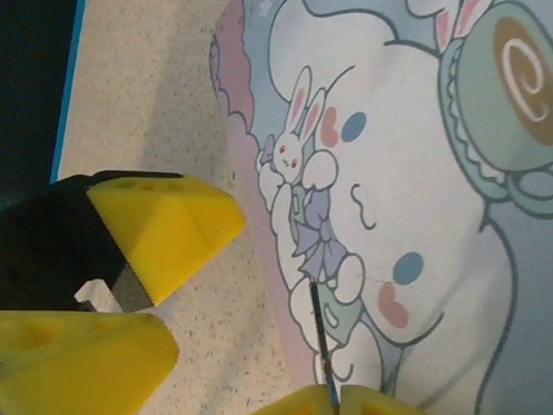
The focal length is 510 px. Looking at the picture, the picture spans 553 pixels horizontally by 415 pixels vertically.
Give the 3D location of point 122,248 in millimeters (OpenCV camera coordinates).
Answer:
(-64, 18, 220)

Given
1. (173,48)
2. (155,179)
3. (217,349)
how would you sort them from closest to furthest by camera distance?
(155,179) → (217,349) → (173,48)

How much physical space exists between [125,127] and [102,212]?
25.5cm

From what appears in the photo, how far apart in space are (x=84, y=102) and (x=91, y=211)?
38.8 centimetres

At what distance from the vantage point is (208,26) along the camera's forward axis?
34.4cm

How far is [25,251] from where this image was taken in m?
0.202

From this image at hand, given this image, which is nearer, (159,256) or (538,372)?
(538,372)

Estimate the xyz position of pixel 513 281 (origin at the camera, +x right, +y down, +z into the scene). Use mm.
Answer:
(37, 12, 76)

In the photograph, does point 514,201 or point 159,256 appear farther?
point 159,256

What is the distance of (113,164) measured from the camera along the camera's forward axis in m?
0.473

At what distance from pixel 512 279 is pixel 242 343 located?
0.708 feet

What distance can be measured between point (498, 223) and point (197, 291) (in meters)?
0.262

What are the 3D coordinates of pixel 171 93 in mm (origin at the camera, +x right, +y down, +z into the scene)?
(-76, -83, 383)

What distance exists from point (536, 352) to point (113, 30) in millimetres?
514

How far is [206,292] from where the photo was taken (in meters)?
0.312

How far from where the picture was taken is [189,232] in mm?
210

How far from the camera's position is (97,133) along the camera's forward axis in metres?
0.517

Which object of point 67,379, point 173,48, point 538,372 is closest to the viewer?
point 538,372

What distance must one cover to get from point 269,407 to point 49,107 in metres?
0.690

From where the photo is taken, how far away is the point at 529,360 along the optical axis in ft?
0.236

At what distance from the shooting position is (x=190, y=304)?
328 mm

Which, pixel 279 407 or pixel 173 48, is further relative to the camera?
pixel 173 48

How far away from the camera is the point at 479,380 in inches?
3.09
